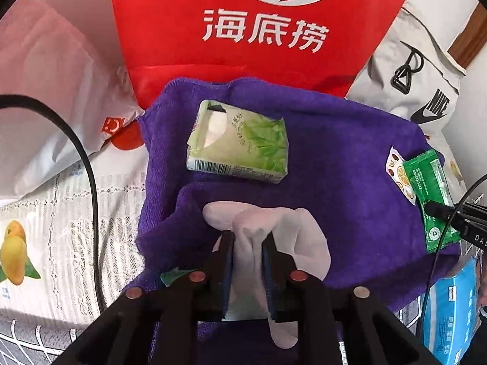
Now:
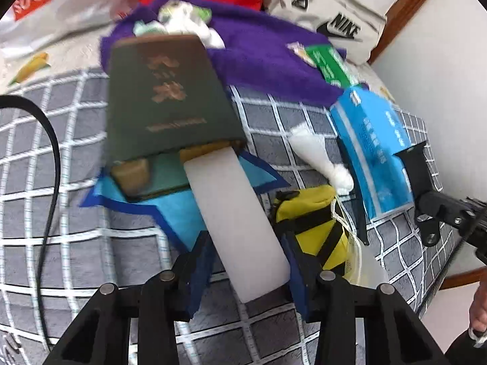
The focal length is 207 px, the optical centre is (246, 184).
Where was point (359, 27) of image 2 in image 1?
[449, 99]
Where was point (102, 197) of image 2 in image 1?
out of view
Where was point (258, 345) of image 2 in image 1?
out of view
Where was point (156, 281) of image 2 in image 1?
on the gripper
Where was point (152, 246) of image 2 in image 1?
out of view
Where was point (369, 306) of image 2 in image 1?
on the gripper
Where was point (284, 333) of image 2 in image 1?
out of view
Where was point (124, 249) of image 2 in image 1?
out of view
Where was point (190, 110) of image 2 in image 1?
out of view
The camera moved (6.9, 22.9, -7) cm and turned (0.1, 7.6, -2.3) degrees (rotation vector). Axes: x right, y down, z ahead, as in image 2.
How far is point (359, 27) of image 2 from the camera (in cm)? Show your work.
Match in image 1: (449, 99)
Lens distortion: too large to triangulate
Depth by eye ≈ 31.7 cm
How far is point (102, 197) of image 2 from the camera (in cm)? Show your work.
Match in image 1: out of view, so can't triangulate
Depth by eye ≈ 11.8 cm
